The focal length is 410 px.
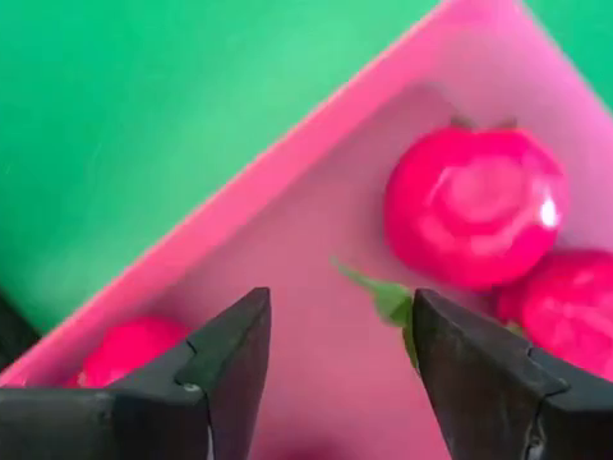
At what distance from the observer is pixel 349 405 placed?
22.3 centimetres

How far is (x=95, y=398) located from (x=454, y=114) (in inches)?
8.69

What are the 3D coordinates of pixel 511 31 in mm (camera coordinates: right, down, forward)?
(106, -102, 217)

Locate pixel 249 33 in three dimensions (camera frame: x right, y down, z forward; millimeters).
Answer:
(-30, -104, 218)

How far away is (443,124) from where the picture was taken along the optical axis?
8.62 inches

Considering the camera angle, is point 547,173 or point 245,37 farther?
point 245,37

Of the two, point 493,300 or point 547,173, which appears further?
point 493,300

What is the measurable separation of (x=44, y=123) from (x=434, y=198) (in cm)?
20.6

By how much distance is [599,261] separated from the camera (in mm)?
169

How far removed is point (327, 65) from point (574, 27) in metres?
0.129

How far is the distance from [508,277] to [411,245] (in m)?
0.041

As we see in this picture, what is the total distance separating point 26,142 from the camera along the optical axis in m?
0.219

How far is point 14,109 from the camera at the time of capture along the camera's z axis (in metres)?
0.218

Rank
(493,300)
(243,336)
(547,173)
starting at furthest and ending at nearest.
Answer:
1. (493,300)
2. (547,173)
3. (243,336)

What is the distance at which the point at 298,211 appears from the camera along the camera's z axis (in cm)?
21.9

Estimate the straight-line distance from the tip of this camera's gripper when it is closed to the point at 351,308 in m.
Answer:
0.115

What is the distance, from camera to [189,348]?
6.9 centimetres

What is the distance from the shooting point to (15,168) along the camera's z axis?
22.0 centimetres

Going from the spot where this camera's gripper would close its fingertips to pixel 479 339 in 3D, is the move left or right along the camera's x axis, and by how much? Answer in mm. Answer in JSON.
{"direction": "right", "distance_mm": 25}

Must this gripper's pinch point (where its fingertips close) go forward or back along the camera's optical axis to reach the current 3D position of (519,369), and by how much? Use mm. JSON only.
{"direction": "back", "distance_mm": 44}

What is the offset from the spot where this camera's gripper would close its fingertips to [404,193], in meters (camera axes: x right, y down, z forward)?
(0.034, -0.035, 0.061)

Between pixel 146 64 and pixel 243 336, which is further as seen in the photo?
pixel 146 64

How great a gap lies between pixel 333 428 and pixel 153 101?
0.663ft

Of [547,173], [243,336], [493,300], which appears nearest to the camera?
[243,336]

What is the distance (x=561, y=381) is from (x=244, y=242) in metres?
0.173

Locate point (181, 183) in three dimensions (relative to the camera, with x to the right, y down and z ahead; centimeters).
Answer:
(-6.8, -2.5, 22.2)

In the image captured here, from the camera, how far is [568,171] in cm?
22.0
